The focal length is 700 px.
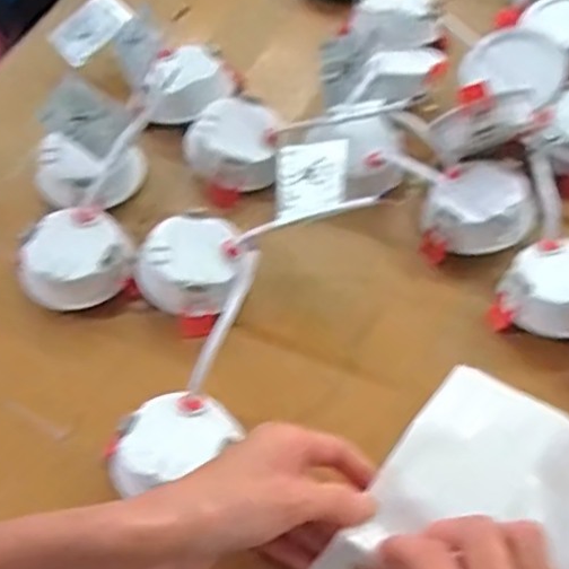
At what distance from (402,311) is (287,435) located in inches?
5.66

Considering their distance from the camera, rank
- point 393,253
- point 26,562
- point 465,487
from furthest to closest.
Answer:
point 393,253 → point 465,487 → point 26,562

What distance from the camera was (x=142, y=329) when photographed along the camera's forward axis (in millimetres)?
461

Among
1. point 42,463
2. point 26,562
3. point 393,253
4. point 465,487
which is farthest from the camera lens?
point 393,253

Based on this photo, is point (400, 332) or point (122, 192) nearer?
point (400, 332)

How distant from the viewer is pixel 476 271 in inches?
18.30

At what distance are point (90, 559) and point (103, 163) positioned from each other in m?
0.280

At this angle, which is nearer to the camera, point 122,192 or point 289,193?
point 289,193

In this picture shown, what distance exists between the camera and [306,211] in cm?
43.2

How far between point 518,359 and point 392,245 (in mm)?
117

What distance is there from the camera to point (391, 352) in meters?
0.441

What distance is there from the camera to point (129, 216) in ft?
1.710

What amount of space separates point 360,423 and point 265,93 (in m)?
0.293

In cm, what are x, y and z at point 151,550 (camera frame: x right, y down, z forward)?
(-5.6, 11.2, 28.9)

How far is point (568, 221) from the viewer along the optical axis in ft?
1.571

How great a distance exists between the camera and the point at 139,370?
17.51 inches

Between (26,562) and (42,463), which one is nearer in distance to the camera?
(26,562)

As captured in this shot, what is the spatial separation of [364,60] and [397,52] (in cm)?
3.1

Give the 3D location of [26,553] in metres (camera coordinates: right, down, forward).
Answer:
(-0.103, 0.107, 0.275)

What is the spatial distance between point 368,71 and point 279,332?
0.610ft

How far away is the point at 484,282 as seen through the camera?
461mm

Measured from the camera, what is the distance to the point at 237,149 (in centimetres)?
50.6

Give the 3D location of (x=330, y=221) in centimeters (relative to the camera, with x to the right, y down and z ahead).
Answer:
(3.2, -4.3, 49.3)
